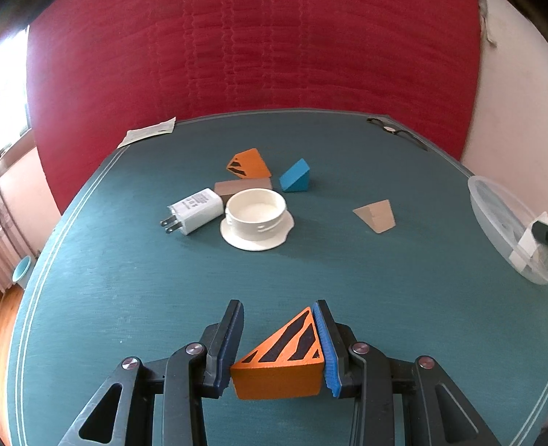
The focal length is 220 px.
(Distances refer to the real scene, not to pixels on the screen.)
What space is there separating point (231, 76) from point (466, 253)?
24.48 inches

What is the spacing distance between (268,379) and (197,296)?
0.299ft

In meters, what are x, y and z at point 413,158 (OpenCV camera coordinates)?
(0.257, -0.128, 0.350)

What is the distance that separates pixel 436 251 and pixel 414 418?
18.4 cm

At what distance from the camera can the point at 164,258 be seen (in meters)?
0.175

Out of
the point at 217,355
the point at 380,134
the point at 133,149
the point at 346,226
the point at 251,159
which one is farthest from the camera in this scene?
the point at 380,134

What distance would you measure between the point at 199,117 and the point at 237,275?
528 millimetres

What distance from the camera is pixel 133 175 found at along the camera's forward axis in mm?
302

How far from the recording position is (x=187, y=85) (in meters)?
0.488

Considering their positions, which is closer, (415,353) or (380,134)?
(415,353)

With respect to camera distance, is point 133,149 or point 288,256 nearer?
point 288,256

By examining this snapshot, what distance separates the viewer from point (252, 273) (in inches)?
6.45

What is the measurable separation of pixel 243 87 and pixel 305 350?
61.9 centimetres

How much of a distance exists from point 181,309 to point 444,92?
0.984 metres

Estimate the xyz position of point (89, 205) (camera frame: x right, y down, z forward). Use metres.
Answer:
(-0.273, -0.035, 0.249)

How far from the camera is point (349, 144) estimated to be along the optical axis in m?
0.367

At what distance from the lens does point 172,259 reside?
0.173 m

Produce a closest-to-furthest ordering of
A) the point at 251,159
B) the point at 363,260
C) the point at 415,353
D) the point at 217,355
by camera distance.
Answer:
the point at 217,355 → the point at 415,353 → the point at 363,260 → the point at 251,159

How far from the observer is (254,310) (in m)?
0.140

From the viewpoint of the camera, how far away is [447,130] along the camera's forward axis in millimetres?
655

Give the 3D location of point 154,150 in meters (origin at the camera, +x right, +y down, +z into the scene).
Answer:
(-0.229, -0.146, 0.375)

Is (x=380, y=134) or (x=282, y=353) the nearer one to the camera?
(x=282, y=353)

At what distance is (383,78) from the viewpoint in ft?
1.761
